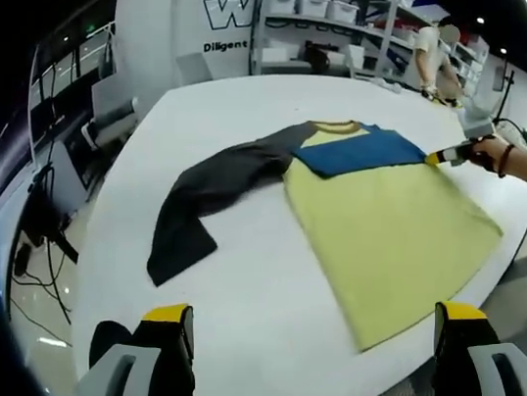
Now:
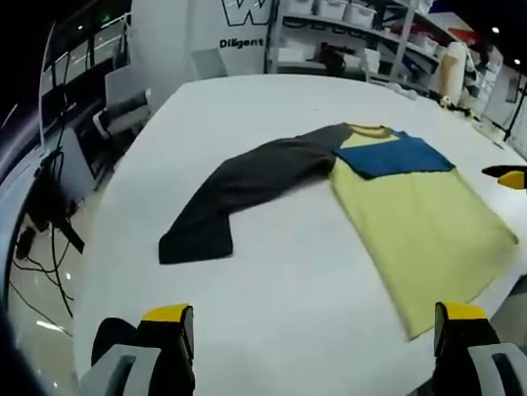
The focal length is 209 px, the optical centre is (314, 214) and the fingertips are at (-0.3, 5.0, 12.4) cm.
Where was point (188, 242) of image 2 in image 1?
[170, 250]
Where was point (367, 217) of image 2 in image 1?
[321, 218]
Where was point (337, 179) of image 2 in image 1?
[290, 181]
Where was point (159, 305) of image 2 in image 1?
[158, 305]
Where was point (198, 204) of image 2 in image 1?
[170, 213]
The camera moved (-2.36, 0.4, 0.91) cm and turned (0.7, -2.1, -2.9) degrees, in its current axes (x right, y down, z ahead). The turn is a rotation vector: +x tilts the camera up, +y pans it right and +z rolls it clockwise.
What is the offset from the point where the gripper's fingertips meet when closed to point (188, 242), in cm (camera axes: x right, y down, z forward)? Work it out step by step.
In image 1: (170, 250)
Lens distortion: too large to triangulate
Depth ≈ 20.0 cm
Right of the camera ≈ -13.9 cm
Down from the camera ≈ 3.1 cm
Offset = (right, down, depth) - fingertips = (-13.9, 3.1, 20.0) - (-0.3, 5.0, 12.4) = (-13.6, -1.9, 7.6) cm
If I closed now, would that point be between the fingertips? no
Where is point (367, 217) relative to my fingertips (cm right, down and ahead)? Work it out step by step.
In image 1: (321, 218)
Lens distortion: too large to triangulate
Depth ≈ 26.7 cm
Right of the camera ≈ 7.0 cm
Down from the camera ≈ 0.3 cm
Offset = (right, down, depth) - fingertips = (7.0, 0.3, 26.7) - (-0.3, 5.0, 12.4) = (7.3, -4.7, 14.3) cm
If I closed now, would that point be between the fingertips? no
